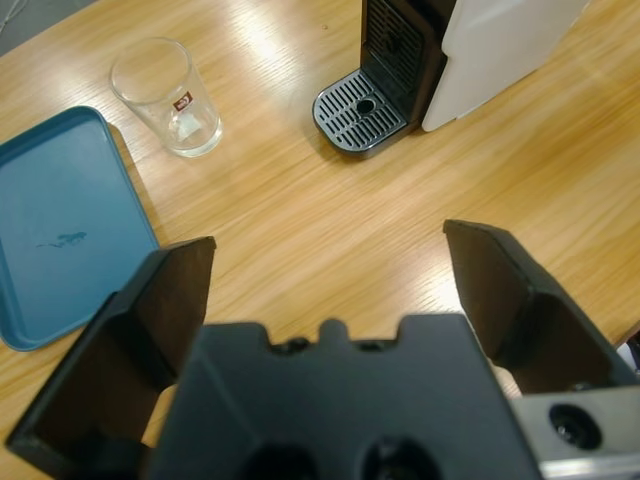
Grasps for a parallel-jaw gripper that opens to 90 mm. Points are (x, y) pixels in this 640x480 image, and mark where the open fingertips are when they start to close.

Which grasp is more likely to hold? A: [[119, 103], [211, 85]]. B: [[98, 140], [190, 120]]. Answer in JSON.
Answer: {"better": "A", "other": "finger_hits_object"}

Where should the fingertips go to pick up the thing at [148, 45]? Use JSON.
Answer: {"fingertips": [[123, 118], [206, 69]]}

